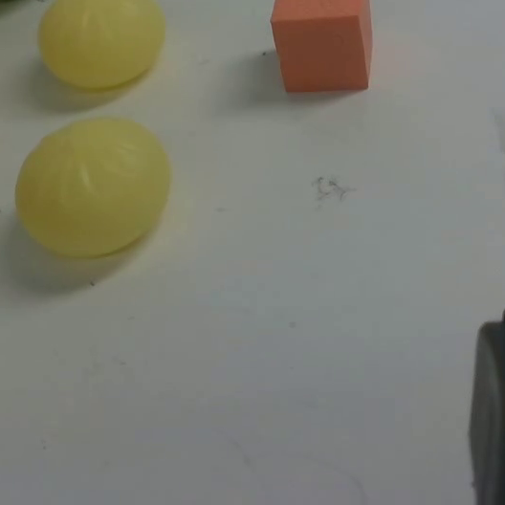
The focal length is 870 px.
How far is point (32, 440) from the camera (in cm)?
25.9
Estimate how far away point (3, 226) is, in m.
0.33
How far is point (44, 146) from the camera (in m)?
0.30
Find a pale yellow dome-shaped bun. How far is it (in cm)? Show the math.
Location: (95, 168)
Opposite edges: (23, 222), (164, 152)
Size in the image = sqrt((164 - 23)^2 + (222 - 152)^2) = 157 px
True size ≈ 5.4 cm
Depth = focal length * true size / size in the image = 870 * 5.4 / 157 = 29.9 cm
